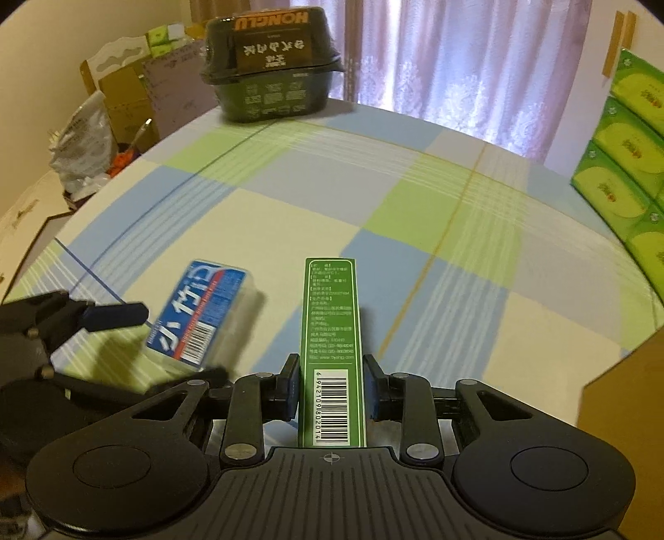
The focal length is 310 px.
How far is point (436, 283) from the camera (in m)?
0.245
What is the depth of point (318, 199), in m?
0.306
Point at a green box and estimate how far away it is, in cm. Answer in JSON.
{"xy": [332, 332], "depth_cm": 13.5}
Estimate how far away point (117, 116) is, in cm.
79.2
